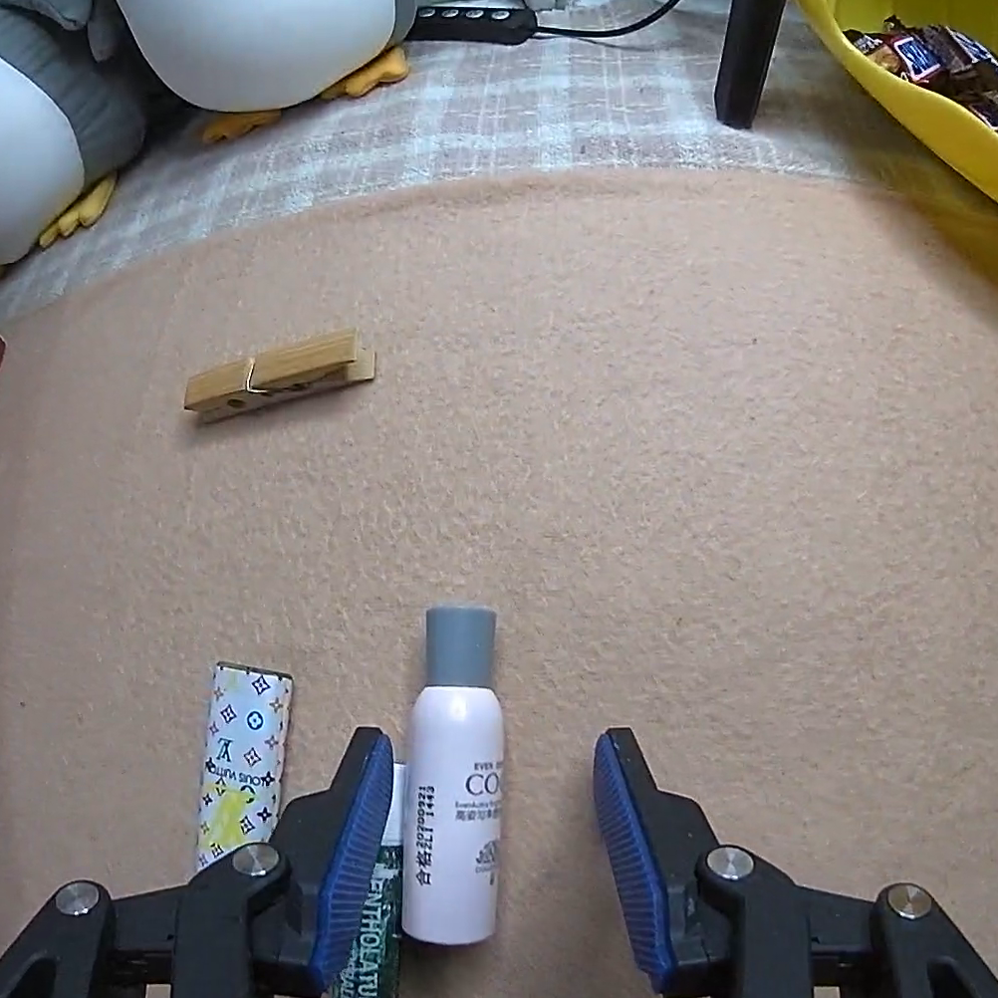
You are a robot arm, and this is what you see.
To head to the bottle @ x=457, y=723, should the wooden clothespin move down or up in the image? down
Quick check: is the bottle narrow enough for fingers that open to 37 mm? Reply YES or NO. YES
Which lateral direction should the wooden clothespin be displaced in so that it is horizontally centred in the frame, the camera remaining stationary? right
